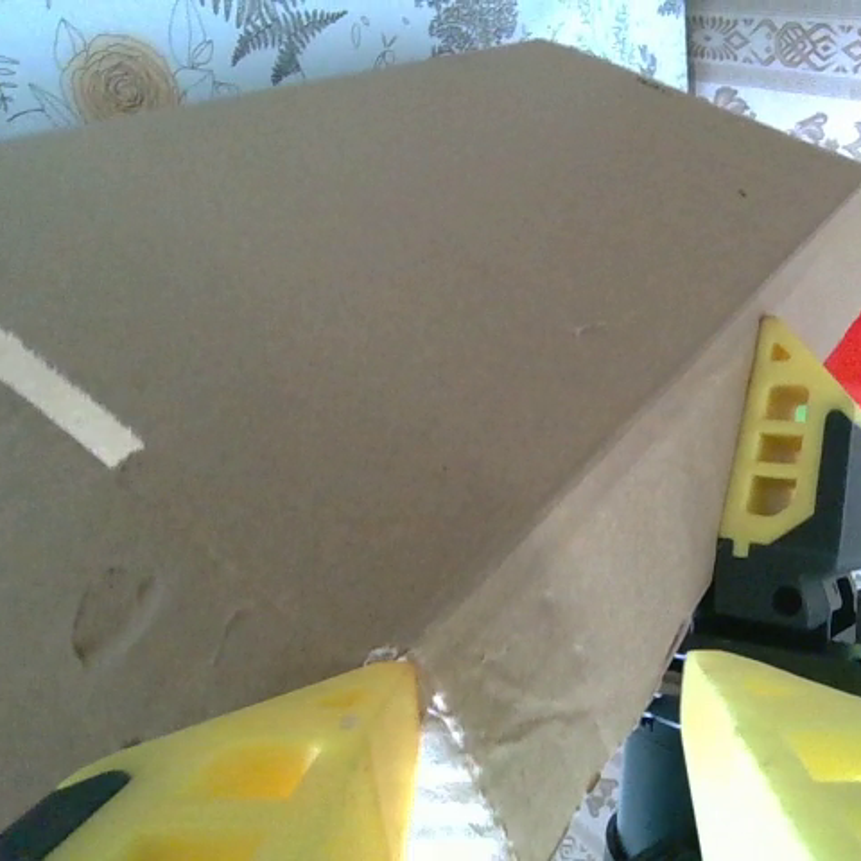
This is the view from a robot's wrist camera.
horizontal and vertical gripper correction for the cardboard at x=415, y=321	left: 0.026 m, up: 0.030 m
the cardboard approach depth from the fingertips	0.068 m
